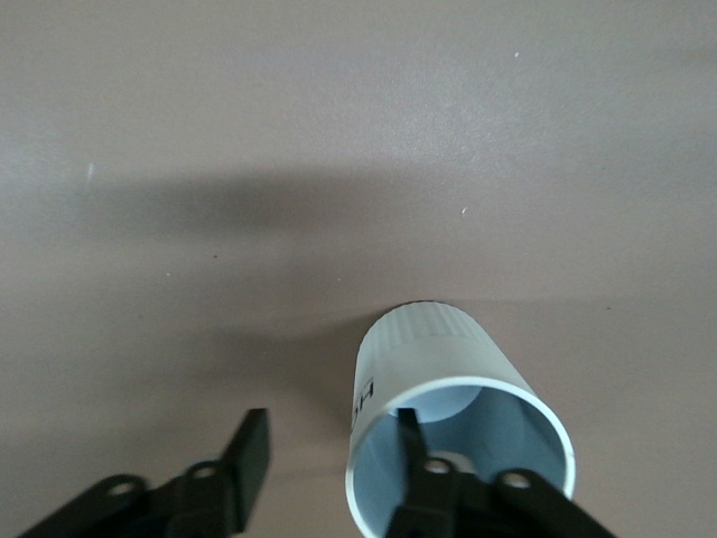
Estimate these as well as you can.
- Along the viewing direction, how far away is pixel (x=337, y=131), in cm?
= 21.4
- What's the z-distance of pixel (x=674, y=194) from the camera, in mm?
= 220
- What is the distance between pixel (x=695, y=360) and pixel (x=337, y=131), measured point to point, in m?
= 0.234
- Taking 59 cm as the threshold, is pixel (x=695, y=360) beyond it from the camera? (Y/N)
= N
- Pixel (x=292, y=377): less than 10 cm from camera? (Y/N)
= N
